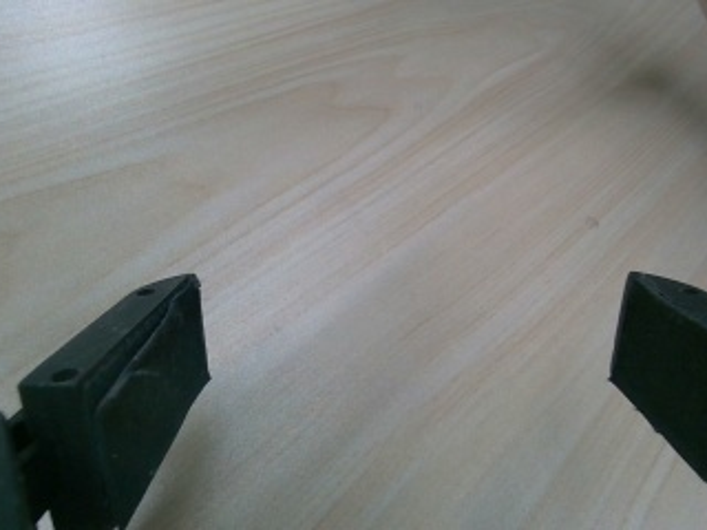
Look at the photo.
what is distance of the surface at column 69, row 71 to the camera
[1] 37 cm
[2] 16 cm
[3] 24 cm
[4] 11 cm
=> 2
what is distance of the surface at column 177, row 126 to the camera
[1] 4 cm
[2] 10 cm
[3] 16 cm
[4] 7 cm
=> 3
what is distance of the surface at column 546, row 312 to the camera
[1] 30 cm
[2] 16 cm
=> 2
